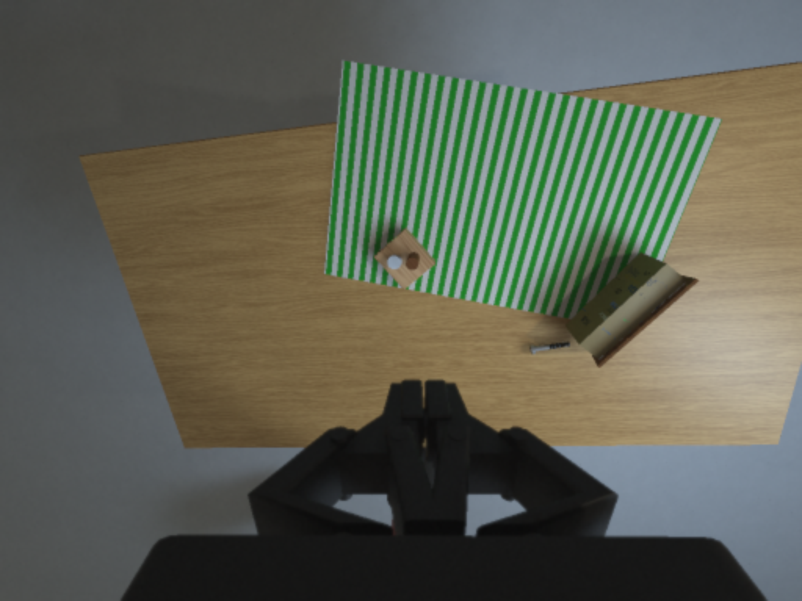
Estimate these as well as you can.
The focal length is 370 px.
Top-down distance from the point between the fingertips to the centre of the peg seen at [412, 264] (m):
0.053
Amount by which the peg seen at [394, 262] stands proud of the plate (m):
0.008
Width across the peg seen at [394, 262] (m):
0.018
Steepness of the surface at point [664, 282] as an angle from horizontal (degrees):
0
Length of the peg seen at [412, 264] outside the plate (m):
0.032
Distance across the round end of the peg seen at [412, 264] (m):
0.016
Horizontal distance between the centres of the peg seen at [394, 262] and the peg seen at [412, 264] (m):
0.026
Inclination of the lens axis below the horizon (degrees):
69
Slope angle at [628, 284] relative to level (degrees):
90
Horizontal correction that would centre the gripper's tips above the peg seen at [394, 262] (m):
0.074
